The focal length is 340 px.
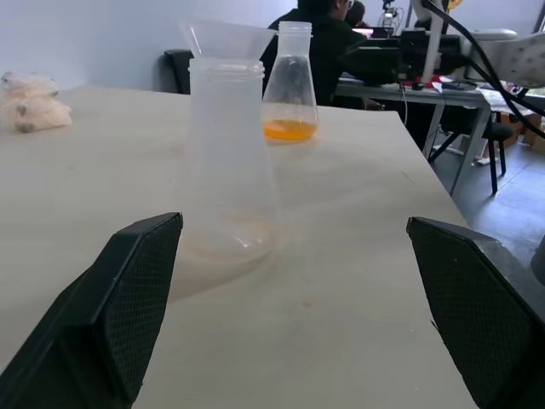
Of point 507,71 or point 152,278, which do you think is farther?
point 507,71

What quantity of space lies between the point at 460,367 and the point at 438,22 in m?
0.385

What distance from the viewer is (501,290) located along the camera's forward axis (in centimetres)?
6.3

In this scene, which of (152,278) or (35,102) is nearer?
(152,278)

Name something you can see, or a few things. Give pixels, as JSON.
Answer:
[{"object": "clear flask", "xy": [292, 77]}]

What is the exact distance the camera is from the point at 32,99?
20.11 inches

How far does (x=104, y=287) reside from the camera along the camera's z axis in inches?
2.39

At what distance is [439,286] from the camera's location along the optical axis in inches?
3.29

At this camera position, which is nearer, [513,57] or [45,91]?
[513,57]

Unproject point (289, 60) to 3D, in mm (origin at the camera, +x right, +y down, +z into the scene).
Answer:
(23, -197, 448)

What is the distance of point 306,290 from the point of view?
0.750 ft

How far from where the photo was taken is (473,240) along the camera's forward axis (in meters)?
0.073

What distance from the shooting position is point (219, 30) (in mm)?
171

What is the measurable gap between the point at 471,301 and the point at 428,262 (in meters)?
0.020

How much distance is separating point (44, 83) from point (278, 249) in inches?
19.77

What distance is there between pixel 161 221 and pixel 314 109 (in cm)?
46.0

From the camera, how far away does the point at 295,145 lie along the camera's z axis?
1.624 ft

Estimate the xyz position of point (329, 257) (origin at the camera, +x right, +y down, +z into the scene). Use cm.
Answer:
(4.5, 4.0, 26.2)
